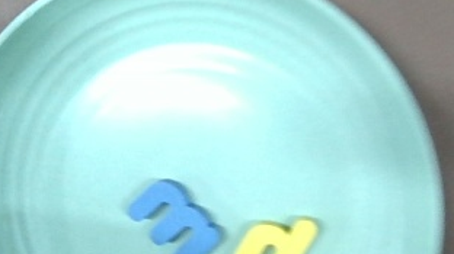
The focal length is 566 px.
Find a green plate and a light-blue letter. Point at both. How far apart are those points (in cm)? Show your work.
Green plate: at (56, 104), depth ≈ 23.9 cm
Light-blue letter: at (175, 221), depth ≈ 23.7 cm
Gap across the image ≈ 7.1 cm
Depth gap = 23.9 − 23.7 = 0.2 cm
Distance = √(gap across the image² + depth gap²) = √(7.1² + 0.2²) = 7.1 cm
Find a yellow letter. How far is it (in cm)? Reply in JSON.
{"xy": [278, 245], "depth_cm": 23.6}
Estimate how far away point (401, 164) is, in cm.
21.4
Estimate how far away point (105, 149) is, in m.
0.242
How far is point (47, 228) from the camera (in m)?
0.249
